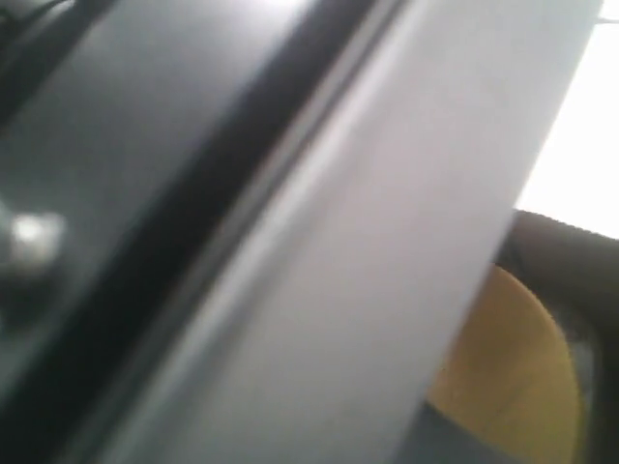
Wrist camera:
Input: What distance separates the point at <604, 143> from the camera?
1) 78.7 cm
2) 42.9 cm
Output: 2)
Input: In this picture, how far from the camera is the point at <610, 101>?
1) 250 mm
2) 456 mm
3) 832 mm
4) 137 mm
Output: 2)
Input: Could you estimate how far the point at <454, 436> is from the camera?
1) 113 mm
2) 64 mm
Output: 2)
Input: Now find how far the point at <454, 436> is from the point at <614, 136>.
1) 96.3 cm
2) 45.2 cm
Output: 2)
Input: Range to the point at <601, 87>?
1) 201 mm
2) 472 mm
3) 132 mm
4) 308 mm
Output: 2)
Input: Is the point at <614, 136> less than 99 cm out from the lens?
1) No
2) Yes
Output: 2)
